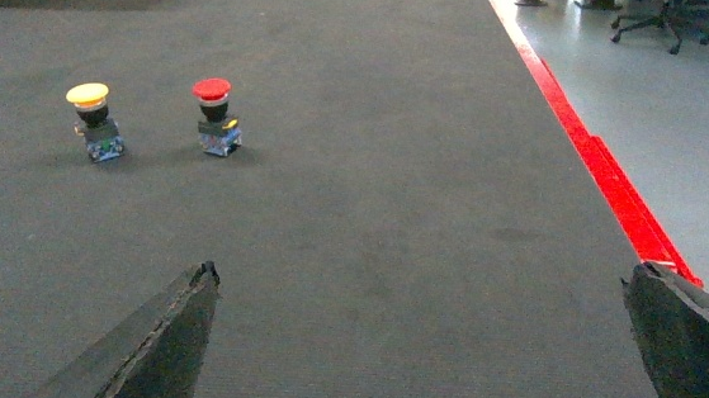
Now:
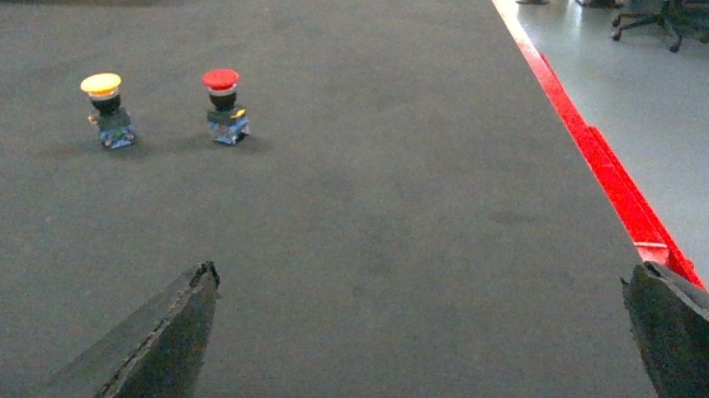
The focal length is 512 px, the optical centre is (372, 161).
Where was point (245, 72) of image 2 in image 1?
[238, 80]
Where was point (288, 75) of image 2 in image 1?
[283, 82]
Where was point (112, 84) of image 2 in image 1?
[99, 94]
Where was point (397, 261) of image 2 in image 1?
[394, 281]
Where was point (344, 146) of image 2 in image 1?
[340, 157]
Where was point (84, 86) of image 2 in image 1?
[70, 97]
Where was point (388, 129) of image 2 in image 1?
[386, 139]
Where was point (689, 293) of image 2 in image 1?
on the gripper
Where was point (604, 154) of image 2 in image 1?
[607, 163]
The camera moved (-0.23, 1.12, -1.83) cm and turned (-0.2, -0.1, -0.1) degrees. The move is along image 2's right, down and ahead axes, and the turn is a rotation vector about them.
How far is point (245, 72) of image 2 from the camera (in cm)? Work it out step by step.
Match in image 1: (238, 80)
Lens distortion: small
With the camera's turn undone = (238, 80) rotated by (0.2, 0.1, 0.1) degrees = (239, 78)
Parallax in x = 239 - 245 = -6 px, too small to triangulate
Depth by eye ~ 78.2 cm
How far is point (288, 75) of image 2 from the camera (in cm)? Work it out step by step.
Match in image 1: (283, 82)
Lens distortion: small
With the camera's turn undone = (283, 82) rotated by (0.2, 0.1, 0.1) degrees = (284, 80)
Parallax in y = 80 - 75 = 5 px, too small to triangulate
Depth by eye ~ 77.5 cm
